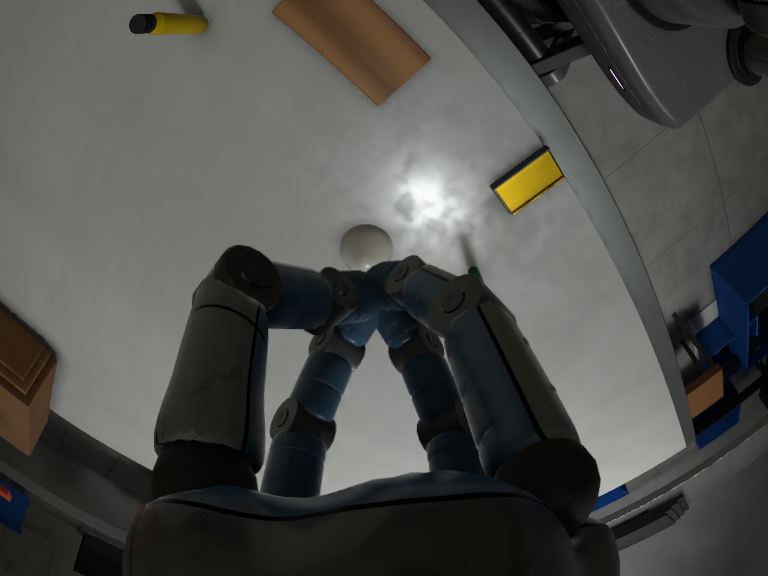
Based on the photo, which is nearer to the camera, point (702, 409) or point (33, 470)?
point (702, 409)

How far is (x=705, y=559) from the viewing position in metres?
2.322

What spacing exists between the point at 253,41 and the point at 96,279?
460mm

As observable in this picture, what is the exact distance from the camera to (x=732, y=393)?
7.116ft

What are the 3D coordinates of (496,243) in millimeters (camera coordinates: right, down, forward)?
(152, -60, 490)

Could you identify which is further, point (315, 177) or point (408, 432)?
point (408, 432)

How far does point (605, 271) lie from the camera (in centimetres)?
52.2

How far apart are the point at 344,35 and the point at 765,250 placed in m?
2.343

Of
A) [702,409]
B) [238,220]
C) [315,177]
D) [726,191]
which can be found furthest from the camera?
[702,409]

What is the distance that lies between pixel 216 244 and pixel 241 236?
0.135ft

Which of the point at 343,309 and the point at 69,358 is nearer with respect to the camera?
the point at 343,309

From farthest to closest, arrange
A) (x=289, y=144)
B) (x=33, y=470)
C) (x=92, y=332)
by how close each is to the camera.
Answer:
(x=33, y=470), (x=92, y=332), (x=289, y=144)

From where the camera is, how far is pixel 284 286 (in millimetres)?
78

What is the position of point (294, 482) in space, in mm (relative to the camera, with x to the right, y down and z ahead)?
(-23, 50, 86)

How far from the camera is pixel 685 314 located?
70.23 inches

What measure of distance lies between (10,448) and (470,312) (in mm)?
4961

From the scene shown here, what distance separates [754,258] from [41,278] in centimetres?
280.2

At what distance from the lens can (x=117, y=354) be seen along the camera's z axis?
1.996 feet

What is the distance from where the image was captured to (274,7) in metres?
0.307

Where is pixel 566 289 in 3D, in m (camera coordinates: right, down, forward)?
(0.286, 0.002, 0.540)

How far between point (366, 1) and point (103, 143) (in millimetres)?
376

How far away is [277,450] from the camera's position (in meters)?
0.093

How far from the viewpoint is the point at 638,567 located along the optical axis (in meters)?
2.896
